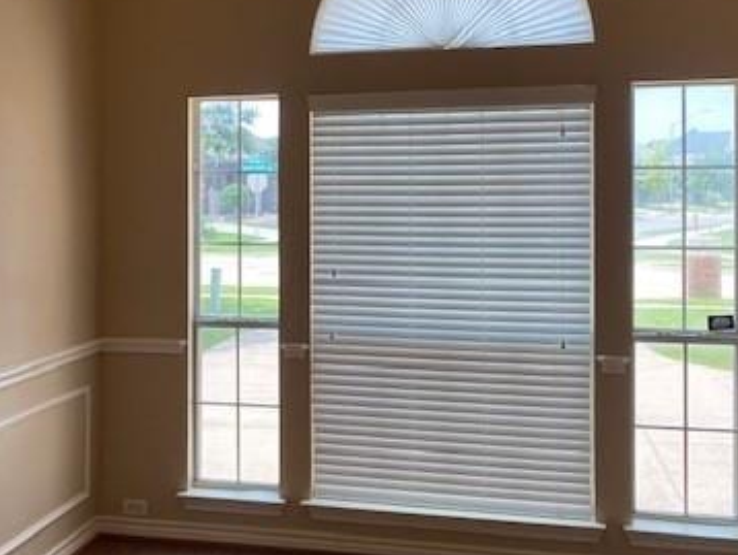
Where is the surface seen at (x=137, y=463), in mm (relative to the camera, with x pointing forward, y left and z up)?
(4253, 1150, -916)

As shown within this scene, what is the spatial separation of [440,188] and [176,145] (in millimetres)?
1282

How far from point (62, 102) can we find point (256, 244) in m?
1.14

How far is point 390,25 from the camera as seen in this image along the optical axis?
3952 millimetres

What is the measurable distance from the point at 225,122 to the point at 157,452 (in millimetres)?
1657

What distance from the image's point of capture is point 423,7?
3.92 meters

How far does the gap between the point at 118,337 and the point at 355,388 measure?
1.20 metres

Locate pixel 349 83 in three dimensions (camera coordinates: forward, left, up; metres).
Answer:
(3.96, 0.09, 0.90)

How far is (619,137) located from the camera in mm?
3834

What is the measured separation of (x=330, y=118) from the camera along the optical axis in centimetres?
401

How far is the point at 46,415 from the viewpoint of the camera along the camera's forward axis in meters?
3.76

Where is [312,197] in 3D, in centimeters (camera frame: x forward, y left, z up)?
(406, 27, 38)

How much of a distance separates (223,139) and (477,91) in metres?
1.23

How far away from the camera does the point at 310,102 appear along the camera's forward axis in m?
3.99

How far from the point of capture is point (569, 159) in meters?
3.89

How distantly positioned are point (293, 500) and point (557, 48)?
239 cm

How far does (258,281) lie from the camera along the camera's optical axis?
13.7ft

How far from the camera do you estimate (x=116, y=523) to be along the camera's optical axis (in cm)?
427
